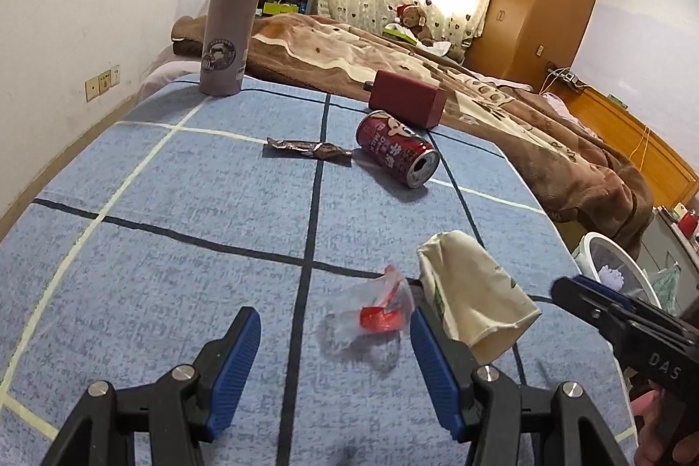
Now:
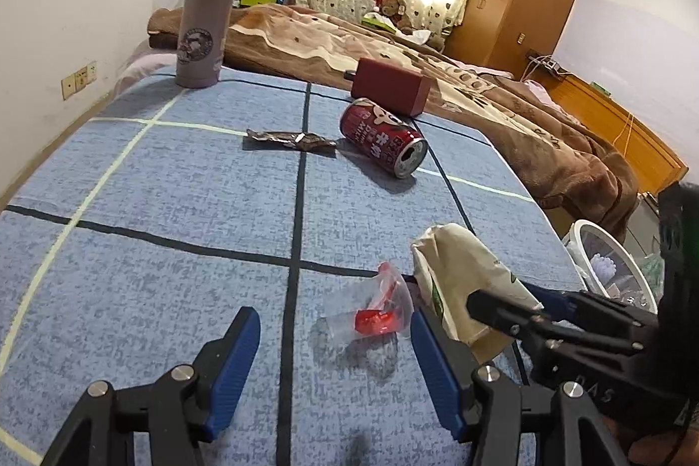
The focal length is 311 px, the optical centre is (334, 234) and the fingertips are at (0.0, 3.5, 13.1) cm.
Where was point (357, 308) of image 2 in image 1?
[362, 306]
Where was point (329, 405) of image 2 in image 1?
[331, 394]
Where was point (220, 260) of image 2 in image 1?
[238, 258]
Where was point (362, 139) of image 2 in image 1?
[377, 150]
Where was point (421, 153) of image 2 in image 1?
[433, 164]
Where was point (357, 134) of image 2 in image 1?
[372, 145]
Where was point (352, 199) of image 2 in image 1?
[364, 206]
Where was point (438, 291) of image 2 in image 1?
[440, 293]
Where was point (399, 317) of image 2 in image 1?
[401, 316]
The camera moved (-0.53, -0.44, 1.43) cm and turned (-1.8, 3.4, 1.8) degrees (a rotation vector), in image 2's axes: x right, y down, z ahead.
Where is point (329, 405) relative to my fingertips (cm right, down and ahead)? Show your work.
Match in image 1: (331, 394)
Lens distortion: too large to triangulate
Depth by eye ≈ 13.7 cm
Right of the camera ≈ -0.2 cm
Down from the camera ≈ 8.4 cm
From the fingertips = (right, down, depth) - fingertips = (-0.2, 8.4, 13.7) - (0.0, 3.5, 13.1) = (-0.2, 4.9, 0.6) cm
Between the fingers? no
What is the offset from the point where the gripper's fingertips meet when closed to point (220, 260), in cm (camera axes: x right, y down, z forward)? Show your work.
Match in image 1: (238, 258)
Lens distortion: small
Corrected for the turn = (238, 258) rotated by (1.8, -3.4, -1.8) degrees = (218, 252)
Shift in y = 252 - 260 = -8 px, too small to triangulate
Depth by eye ≈ 18.1 cm
Right of the camera ≈ -6.9 cm
Down from the camera ≈ 1.6 cm
From the fingertips = (right, down, depth) - fingertips = (-6.9, 1.6, 18.1) - (0.0, 3.5, 13.1) = (-6.9, -1.9, 5.0) cm
Between the fingers? no
